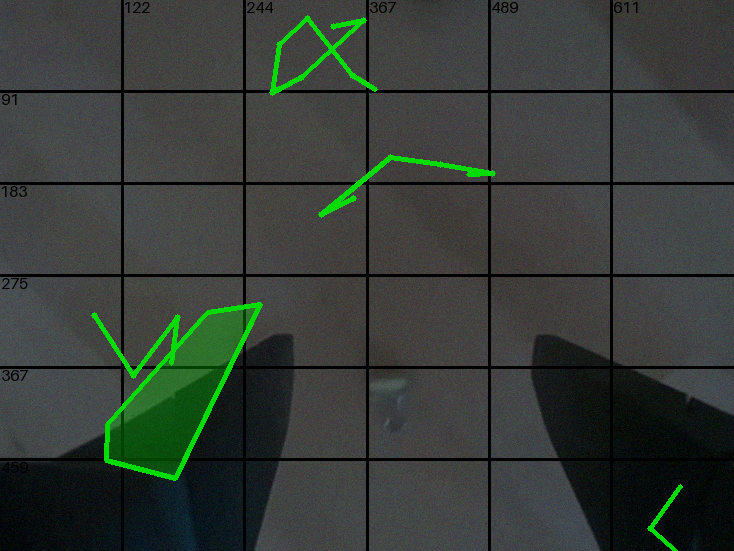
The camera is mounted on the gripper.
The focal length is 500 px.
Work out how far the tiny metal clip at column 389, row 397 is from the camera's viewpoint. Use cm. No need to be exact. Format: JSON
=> {"estimate_cm": 20}
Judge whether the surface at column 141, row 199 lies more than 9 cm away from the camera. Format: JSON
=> {"estimate": true}
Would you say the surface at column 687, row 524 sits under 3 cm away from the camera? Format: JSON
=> {"estimate": false}
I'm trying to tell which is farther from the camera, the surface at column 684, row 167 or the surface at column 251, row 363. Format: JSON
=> {"estimate": "surface at column 684, row 167"}
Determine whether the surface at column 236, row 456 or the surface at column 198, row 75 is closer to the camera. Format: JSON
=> {"estimate": "surface at column 236, row 456"}
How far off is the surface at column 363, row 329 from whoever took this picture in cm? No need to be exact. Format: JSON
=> {"estimate_cm": 20}
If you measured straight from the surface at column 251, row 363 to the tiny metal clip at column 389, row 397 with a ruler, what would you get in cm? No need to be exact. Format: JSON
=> {"estimate_cm": 12}
